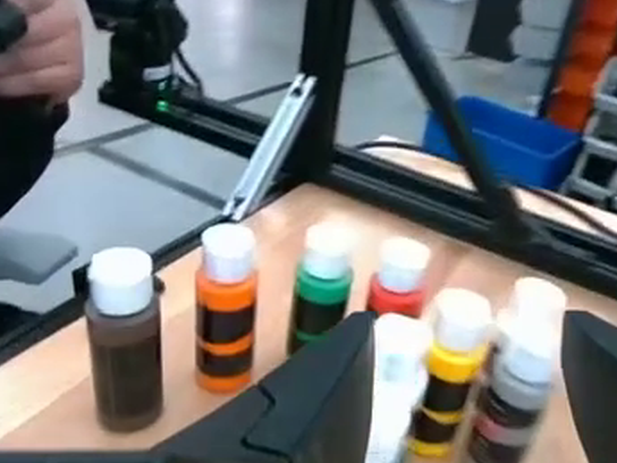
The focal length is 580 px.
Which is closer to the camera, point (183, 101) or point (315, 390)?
point (315, 390)

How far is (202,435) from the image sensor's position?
65 millimetres

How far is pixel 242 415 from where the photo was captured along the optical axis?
0.07 meters

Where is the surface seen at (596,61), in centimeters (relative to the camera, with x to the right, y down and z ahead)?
(106.9, -63.8, 202.6)

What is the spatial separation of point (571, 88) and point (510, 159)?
1.632 feet

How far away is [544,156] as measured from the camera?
6.158ft

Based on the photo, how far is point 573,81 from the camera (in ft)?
7.04

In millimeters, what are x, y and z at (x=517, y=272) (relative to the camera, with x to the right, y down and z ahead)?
(186, 37, 495)

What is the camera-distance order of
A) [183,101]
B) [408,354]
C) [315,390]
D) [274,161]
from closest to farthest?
[315,390] → [408,354] → [274,161] → [183,101]

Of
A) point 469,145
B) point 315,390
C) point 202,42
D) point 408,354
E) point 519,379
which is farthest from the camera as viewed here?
point 202,42

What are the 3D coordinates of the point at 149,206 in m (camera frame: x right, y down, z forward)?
(-0.551, -0.088, 2.191)

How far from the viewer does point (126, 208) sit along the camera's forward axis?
2.16 m

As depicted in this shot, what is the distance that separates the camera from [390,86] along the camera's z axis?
346.3 cm

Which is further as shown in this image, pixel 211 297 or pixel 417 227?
pixel 417 227

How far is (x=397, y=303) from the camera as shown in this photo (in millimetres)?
324

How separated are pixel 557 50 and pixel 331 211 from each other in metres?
1.98

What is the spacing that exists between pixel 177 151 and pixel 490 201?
7.306 ft

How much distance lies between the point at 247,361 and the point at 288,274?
0.401 ft

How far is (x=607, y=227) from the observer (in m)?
0.55

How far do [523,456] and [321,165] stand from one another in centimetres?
36.1

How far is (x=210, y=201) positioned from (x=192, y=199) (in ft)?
0.21

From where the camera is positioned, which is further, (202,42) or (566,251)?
(202,42)

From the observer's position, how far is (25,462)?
39 millimetres
